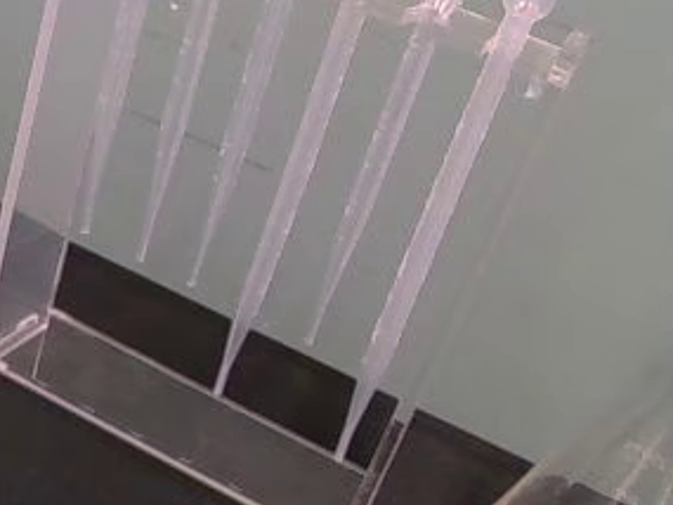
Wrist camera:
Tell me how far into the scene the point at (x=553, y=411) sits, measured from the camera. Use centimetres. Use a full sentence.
The image puts the point at (x=553, y=411) at a depth of 67.2 cm.
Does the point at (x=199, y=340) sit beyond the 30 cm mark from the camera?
Yes
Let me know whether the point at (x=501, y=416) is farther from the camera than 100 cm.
No
